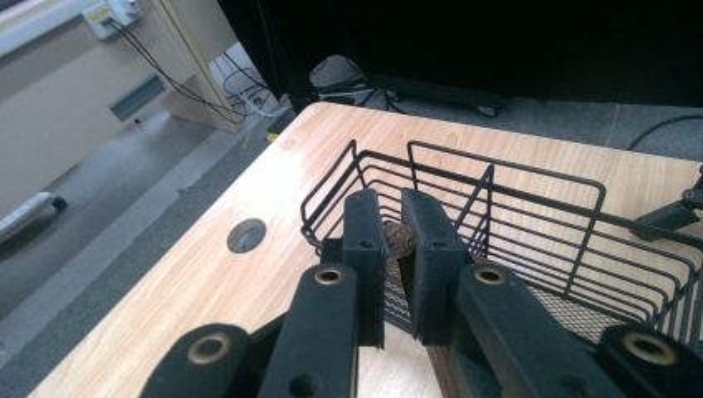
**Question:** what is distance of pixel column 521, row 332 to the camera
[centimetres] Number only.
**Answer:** 5.6

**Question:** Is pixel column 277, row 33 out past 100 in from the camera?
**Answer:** no

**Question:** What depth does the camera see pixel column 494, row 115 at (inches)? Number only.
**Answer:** 53.6

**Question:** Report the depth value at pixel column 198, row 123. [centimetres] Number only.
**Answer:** 183.4

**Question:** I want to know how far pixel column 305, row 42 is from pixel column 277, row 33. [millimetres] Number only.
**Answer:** 166

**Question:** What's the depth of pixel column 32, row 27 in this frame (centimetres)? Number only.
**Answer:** 101.4

